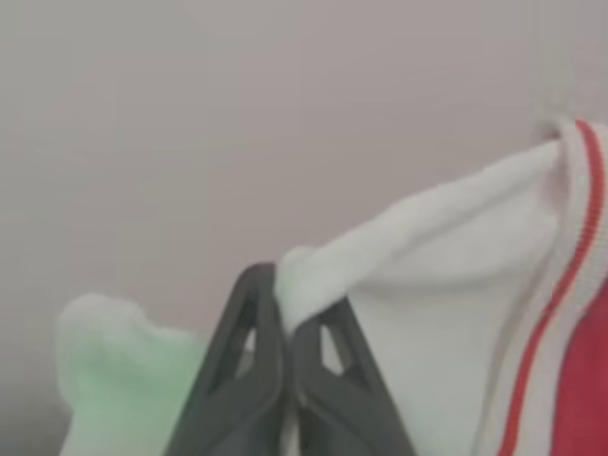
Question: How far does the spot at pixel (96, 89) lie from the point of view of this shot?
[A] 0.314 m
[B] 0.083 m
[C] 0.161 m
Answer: A

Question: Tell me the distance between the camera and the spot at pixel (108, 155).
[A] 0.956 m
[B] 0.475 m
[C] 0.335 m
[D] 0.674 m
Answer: C

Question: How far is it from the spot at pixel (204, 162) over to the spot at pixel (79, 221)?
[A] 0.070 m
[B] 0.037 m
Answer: A

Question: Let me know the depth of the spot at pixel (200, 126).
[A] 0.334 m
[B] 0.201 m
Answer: A

